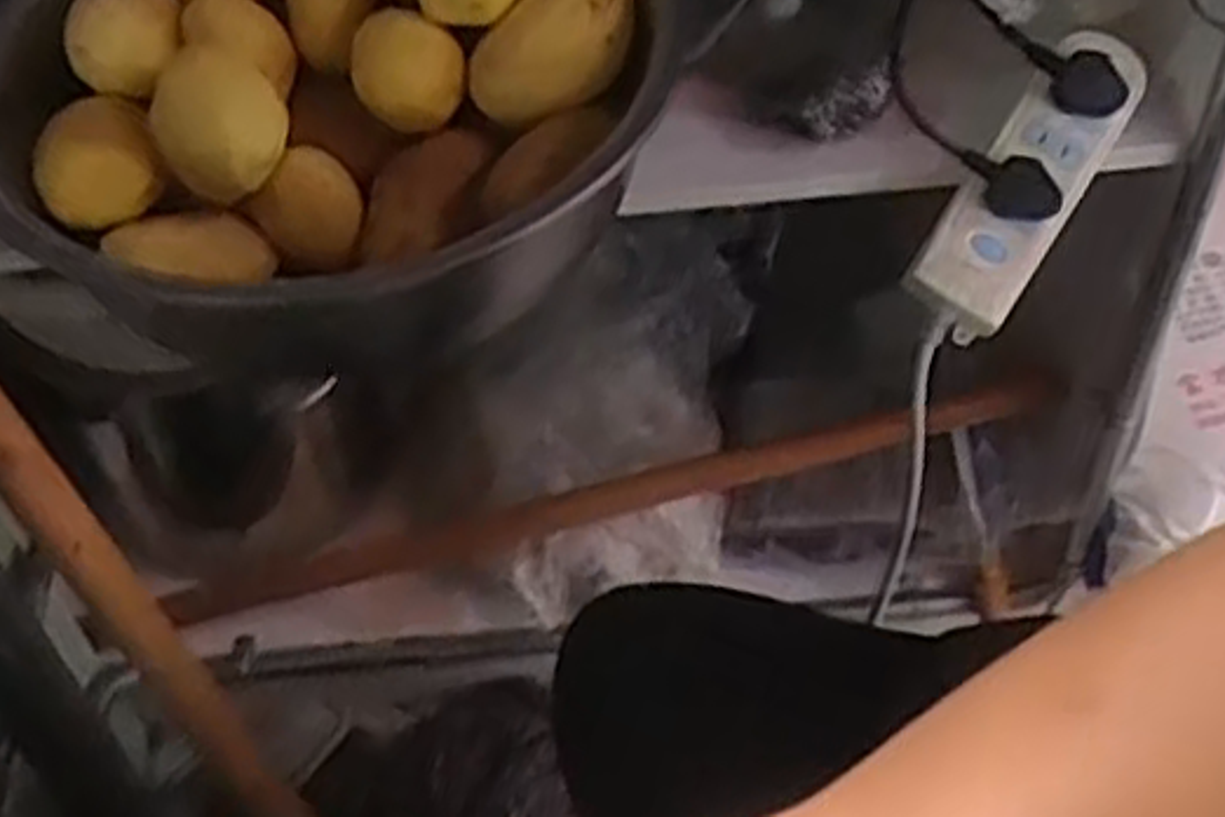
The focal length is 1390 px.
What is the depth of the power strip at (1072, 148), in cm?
72.8
